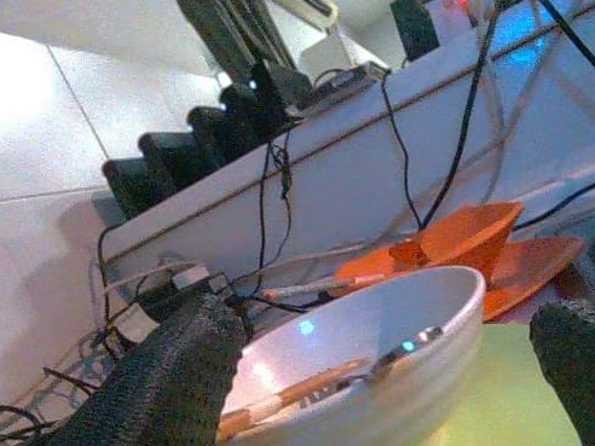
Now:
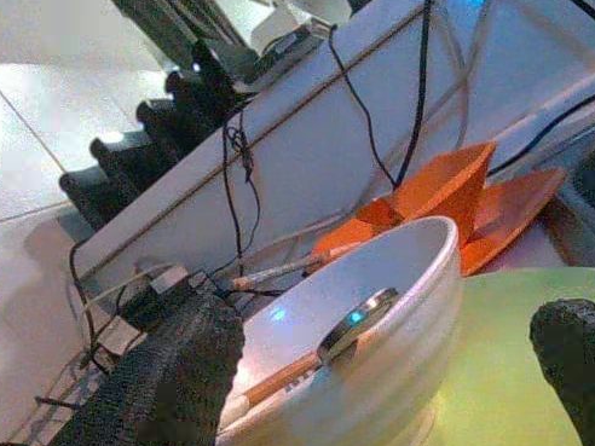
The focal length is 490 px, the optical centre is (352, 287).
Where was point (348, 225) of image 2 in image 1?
[373, 256]
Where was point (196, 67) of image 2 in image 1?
[252, 84]
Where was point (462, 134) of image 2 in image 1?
[491, 189]
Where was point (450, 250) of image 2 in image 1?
[478, 300]
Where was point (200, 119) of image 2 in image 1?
[245, 132]
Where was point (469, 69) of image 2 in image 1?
[508, 131]
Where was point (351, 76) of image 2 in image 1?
[396, 118]
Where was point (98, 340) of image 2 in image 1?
[114, 323]
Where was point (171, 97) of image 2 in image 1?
[223, 107]
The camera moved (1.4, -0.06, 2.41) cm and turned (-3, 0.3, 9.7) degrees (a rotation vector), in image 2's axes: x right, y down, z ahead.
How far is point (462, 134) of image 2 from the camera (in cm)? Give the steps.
Same point in image 1: (491, 189)
Lens distortion: small
With the camera's turn undone = (491, 189) rotated by (3, -0.3, -9.7) degrees = (469, 140)
Parallax in x = 469 - 462 = 7 px, too small to triangulate
Depth ~ 56.5 cm
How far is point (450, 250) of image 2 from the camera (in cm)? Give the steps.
Same point in image 1: (478, 300)
Lens distortion: small
With the camera's turn undone = (478, 300) rotated by (3, -0.3, -9.7) degrees = (474, 253)
Parallax in x = 474 - 450 = 24 px
Pixels from centre = 474 - 352 = 122 px
Depth = (focal length * move right - pixels from centre * move ahead) / parallax = (490 * 1.4 - 122 * 2.41) / 24 = (686 - 294.02) / 24 = 391.98 / 24 = 16.3 cm
